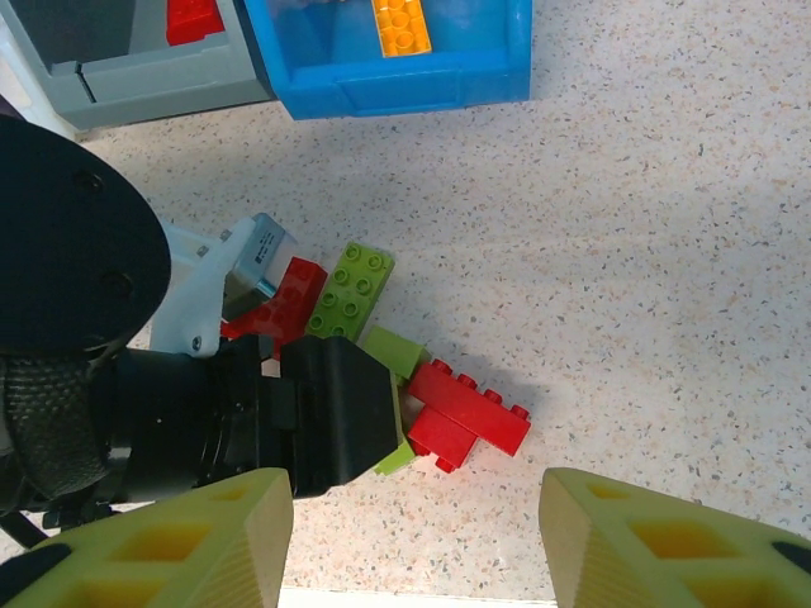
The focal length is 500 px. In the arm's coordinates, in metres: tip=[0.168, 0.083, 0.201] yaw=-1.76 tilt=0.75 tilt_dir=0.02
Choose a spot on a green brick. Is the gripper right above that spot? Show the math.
Green brick: pixel (347, 300)
Going straight down, the gripper lands at: (480, 462)
Gap right in the image: about -0.075 m
Gap up in the image: about 0.095 m
Image right, in the arm's axes = (cos(yaw), sin(yaw)) = (cos(-1.76), sin(-1.76)) = (-0.188, -0.982)
Image up, in the arm's axes = (-sin(yaw), cos(yaw)) = (0.982, -0.188)
Move = gap right * image right + gap up * image up = -0.075 * (-0.188, -0.982) + 0.095 * (0.982, -0.188) = (0.107, 0.056) m
New position = tip + move = (0.168, 0.083) + (0.107, 0.056) = (0.275, 0.139) m
Distance to move = sqrt(0.107^2 + 0.056^2) = 0.121 m
Lined up (within 0.02 m)? 0.121 >= 0.02, so no
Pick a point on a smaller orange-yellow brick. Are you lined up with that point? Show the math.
Smaller orange-yellow brick: pixel (401, 22)
Going straight down, the gripper lands at: (480, 462)
Gap right in the image: about -0.036 m
Gap up in the image: about 0.275 m
Image right, in the arm's axes = (cos(yaw), sin(yaw)) = (cos(-1.76), sin(-1.76)) = (-0.188, -0.982)
Image up, in the arm's axes = (-sin(yaw), cos(yaw)) = (0.982, -0.188)
Move = gap right * image right + gap up * image up = -0.036 * (-0.188, -0.982) + 0.275 * (0.982, -0.188) = (0.277, -0.016) m
New position = tip + move = (0.168, 0.083) + (0.277, -0.016) = (0.445, 0.067) m
Distance to move = sqrt(0.277^2 + (-0.016)^2) = 0.277 m
Lined up (within 0.02 m)? 0.277 >= 0.02, so no
